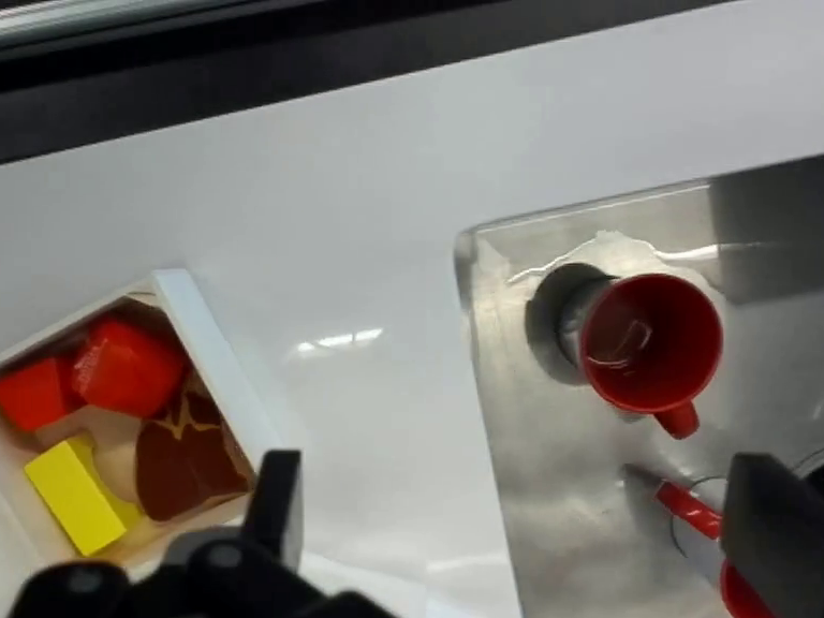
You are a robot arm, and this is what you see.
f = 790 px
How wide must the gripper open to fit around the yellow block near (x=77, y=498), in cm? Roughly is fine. 3 cm
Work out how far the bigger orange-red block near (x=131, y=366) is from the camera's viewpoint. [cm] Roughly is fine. 40 cm
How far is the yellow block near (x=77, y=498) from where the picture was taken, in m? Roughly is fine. 0.42 m
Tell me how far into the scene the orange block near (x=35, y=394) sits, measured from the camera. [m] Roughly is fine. 0.41 m
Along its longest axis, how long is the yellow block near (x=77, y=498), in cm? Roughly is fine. 6 cm
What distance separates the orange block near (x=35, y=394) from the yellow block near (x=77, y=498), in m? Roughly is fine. 0.06 m
